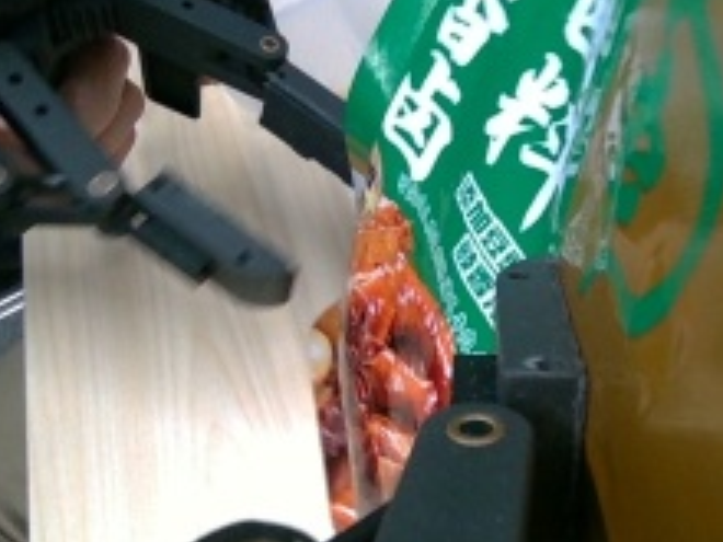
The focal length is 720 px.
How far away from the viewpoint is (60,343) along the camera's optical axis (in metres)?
0.304

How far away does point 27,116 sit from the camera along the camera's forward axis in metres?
0.182

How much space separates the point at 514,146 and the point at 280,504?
5.69 inches

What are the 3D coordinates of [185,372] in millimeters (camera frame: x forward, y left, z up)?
(270, 61, -36)

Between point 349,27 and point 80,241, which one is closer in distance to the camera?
point 349,27

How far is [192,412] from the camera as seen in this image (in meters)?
0.258

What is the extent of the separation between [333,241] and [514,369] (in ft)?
0.667

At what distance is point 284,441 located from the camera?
23.6 centimetres

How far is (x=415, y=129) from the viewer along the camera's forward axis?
0.154 metres

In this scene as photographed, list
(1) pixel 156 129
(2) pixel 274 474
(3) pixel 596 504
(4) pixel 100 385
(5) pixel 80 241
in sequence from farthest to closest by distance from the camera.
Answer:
(1) pixel 156 129
(5) pixel 80 241
(4) pixel 100 385
(2) pixel 274 474
(3) pixel 596 504

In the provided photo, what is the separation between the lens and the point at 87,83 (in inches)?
9.08

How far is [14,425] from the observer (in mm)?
410

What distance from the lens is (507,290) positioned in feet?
0.316

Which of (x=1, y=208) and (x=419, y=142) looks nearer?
(x=419, y=142)

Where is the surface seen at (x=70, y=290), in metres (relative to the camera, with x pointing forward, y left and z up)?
(0.320, 0.118, -0.008)

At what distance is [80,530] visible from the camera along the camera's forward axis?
0.249 m

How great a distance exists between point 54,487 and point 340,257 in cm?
12.3

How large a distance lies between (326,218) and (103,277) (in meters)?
0.099

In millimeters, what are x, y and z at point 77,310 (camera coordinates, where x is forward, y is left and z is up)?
(311, 112, -16)

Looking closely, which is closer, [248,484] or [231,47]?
[231,47]

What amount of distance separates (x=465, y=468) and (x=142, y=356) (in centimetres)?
23.6

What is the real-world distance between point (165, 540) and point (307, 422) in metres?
0.054

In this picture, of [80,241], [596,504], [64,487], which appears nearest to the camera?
[596,504]
